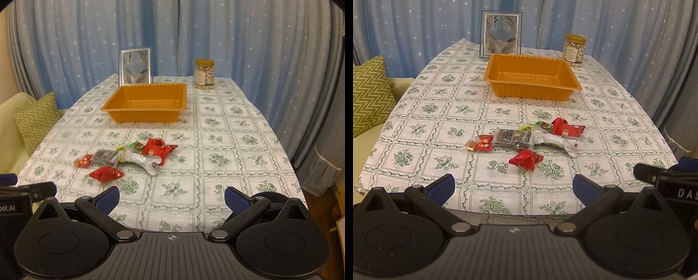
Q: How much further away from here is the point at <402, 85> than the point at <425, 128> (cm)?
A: 48.9
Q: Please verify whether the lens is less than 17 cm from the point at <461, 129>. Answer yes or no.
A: No
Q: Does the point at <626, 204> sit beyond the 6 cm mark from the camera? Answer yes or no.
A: Yes
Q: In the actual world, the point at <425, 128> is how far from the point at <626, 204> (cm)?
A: 42.2
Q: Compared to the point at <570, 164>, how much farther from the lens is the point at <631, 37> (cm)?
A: 51.5
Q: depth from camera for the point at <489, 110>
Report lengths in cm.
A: 45.8
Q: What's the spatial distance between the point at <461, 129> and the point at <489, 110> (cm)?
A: 9.8
